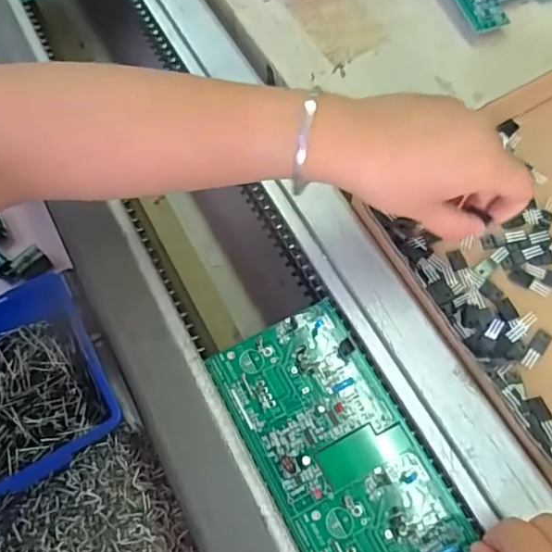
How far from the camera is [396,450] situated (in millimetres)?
337

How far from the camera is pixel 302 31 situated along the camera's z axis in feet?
1.598

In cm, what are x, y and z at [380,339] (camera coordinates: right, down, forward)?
(6.8, 4.2, 35.6)

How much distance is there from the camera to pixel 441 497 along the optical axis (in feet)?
1.073

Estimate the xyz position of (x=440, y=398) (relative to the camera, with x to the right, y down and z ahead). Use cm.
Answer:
(10.2, 7.7, 33.9)

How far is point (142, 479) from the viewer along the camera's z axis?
14.04 inches

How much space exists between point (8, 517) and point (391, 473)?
0.252m

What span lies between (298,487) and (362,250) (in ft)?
0.539

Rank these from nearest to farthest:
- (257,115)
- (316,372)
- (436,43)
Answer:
1. (257,115)
2. (316,372)
3. (436,43)

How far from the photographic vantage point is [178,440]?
0.321 meters

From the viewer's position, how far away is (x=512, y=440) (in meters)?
0.331

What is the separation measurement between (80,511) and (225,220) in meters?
0.271

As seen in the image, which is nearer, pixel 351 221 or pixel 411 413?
pixel 411 413

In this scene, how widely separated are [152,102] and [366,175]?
120 millimetres

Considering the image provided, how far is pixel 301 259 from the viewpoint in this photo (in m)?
0.389

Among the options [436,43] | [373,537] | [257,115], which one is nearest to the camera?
[257,115]

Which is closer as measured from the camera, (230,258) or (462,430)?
(462,430)

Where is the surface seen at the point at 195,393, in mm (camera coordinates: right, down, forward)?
(-52, 74, 332)

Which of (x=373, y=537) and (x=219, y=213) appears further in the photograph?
(x=219, y=213)

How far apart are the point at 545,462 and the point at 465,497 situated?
5.1 cm

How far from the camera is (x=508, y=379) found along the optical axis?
35.9 centimetres

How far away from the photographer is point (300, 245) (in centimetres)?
38.8

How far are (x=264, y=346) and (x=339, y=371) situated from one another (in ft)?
0.171
